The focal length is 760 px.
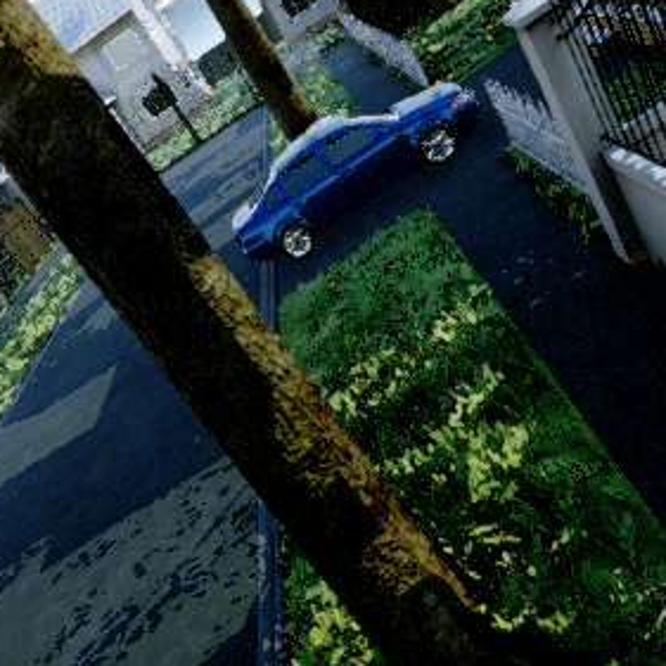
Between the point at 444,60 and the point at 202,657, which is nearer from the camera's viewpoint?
the point at 202,657

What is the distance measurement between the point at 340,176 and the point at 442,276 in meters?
4.19

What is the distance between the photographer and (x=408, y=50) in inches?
649

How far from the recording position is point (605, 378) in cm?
605

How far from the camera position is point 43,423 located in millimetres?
13944

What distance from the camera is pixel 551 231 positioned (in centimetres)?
859

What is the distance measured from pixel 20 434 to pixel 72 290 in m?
9.68

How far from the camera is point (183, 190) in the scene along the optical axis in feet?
87.0

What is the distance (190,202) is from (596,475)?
2023cm

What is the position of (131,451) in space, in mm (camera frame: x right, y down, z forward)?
(-2856, 1688, 10501)

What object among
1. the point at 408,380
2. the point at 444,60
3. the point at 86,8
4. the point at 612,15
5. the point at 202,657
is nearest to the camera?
the point at 202,657

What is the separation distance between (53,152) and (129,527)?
6537 mm

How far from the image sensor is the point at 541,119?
8.76m

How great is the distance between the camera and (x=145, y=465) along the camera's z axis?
9850 mm

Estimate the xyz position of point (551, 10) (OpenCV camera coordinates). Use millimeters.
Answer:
(1687, -2494, 6187)

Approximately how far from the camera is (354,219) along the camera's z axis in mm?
12989

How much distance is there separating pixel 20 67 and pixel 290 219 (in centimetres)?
978

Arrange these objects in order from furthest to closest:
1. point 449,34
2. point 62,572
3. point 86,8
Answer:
point 86,8 → point 449,34 → point 62,572

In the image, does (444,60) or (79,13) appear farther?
(79,13)

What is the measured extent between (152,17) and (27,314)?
27372mm

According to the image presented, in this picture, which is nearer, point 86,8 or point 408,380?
point 408,380

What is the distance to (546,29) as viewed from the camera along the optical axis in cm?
624

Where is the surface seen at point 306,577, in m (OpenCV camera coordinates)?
(-0.22, 2.03, 6.15)
